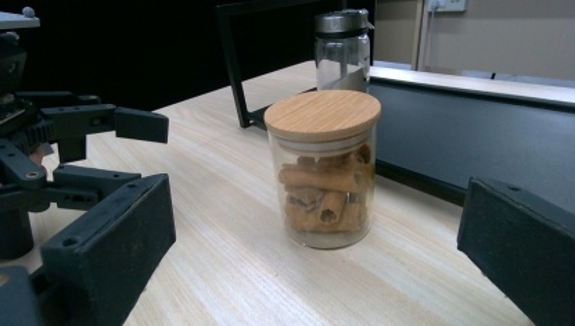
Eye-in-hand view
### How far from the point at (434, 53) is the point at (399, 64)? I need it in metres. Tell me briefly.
Close to 0.20 meters.

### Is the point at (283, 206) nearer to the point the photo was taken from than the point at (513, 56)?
Yes.

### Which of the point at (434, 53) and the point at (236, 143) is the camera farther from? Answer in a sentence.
The point at (434, 53) is further.

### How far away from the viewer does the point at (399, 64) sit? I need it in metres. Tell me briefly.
Looks like 1.79 meters.

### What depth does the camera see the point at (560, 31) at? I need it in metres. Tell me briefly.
Roughly 1.21 meters.

